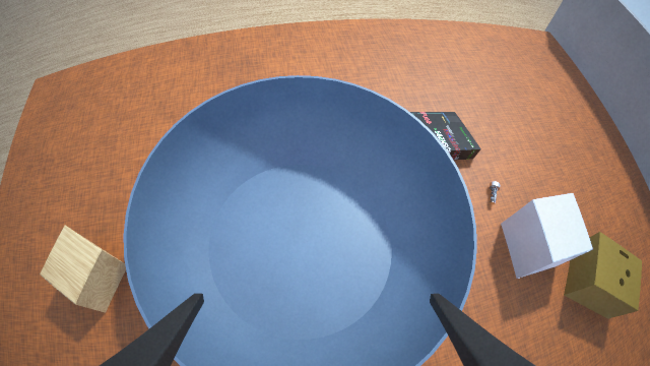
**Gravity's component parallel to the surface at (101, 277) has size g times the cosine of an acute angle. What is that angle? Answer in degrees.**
about 0 deg

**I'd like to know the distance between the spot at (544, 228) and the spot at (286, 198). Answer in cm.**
about 22.7 centimetres

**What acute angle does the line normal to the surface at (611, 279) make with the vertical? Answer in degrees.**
about 0 deg

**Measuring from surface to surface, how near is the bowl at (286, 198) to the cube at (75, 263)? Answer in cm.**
about 4.0 centimetres

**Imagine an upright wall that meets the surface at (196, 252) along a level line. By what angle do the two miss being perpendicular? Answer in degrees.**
about 38 deg

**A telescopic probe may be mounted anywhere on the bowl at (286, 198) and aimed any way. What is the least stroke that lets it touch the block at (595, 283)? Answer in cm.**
about 15.6 centimetres

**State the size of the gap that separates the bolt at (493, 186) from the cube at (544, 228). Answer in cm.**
about 2.0 centimetres

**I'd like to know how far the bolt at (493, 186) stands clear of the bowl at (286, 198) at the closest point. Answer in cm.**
about 8.7 centimetres

